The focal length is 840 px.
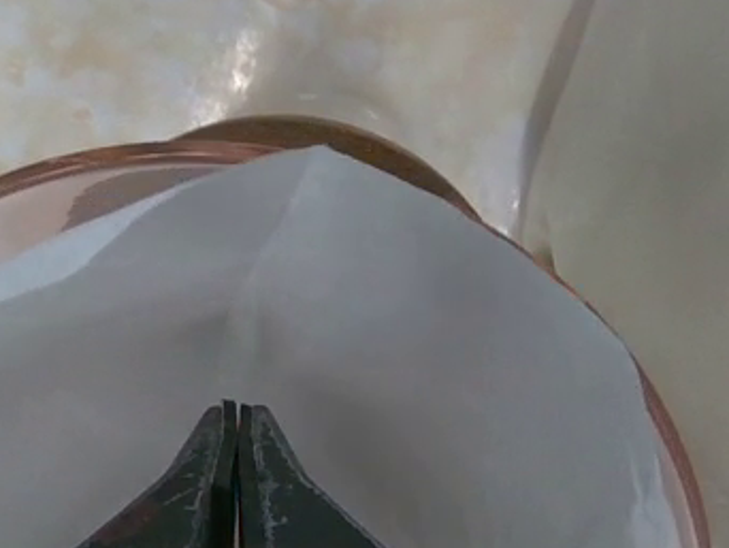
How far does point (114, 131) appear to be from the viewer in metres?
0.30

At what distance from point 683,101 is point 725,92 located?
0.050 feet

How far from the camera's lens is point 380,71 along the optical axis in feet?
0.96

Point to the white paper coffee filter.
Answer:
(431, 367)

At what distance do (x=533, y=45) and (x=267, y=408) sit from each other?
201 mm

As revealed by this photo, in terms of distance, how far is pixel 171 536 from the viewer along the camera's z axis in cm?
8.4

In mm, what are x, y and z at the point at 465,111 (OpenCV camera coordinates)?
(34, -56, 298)

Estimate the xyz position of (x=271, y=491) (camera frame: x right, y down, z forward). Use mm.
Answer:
(-11, 26, 99)

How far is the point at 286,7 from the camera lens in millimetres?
286

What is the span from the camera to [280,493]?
0.323 ft

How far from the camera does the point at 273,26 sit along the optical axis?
28.8 cm

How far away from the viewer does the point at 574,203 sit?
0.27 m

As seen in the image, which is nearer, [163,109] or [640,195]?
[640,195]

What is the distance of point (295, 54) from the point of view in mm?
291

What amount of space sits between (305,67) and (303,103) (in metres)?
0.01

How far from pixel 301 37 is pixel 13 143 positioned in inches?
4.43
